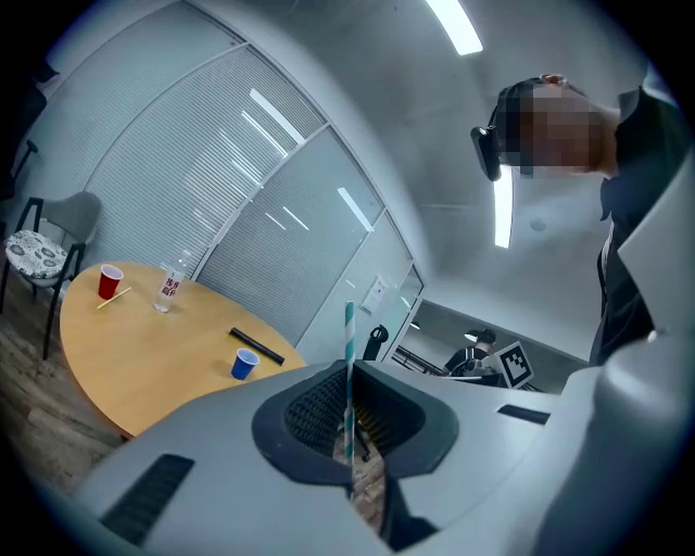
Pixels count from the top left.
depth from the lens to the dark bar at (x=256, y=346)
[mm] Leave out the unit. 615
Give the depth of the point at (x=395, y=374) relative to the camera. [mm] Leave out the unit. 89
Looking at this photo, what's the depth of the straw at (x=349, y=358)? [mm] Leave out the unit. 103
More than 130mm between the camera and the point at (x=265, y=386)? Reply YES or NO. NO
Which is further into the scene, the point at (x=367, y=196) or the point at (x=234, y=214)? point at (x=367, y=196)
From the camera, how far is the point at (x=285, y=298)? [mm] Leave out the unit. 1363
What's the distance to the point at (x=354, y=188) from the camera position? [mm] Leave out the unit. 1526
